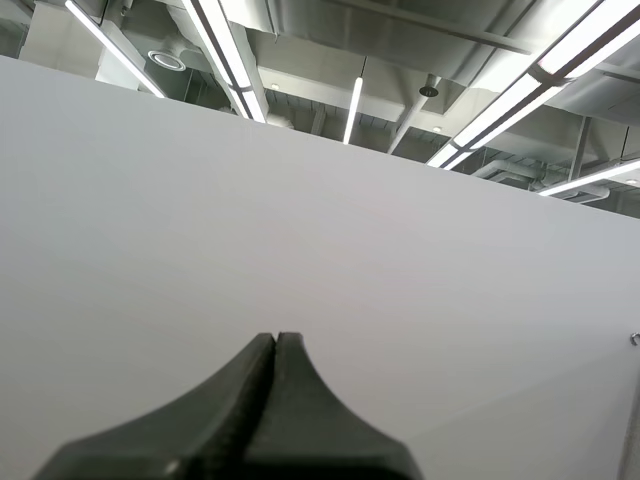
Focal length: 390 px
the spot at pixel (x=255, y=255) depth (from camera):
50 centimetres
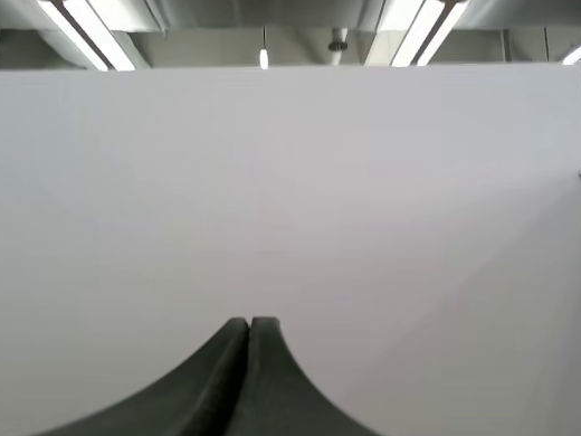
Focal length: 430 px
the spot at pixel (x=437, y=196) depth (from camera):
55 centimetres
